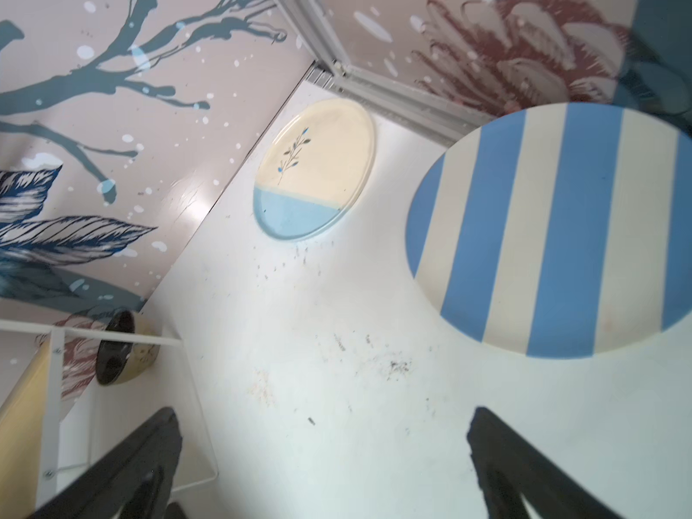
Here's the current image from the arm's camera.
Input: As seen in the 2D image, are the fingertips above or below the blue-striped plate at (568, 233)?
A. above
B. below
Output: B
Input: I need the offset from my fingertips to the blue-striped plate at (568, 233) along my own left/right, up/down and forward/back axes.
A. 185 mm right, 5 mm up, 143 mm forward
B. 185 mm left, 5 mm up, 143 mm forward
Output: A
